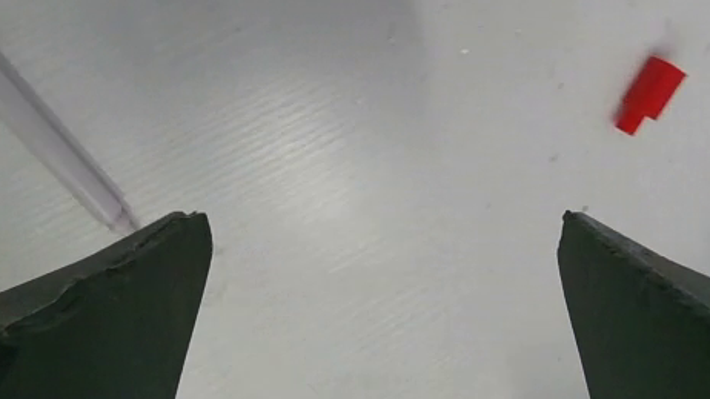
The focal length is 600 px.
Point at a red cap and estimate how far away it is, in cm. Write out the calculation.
Location: (658, 82)
Edge pixels: (625, 131), (668, 64)
Span in the image = sqrt((668 - 625)^2 + (131 - 64)^2) = 80 px
Actual span ≈ 3.3 cm
Depth = focal length * actual span / span in the image = 600 * 3.3 / 80 = 24.8 cm
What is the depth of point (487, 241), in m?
0.27
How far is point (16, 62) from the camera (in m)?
0.18
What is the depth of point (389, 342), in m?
0.28
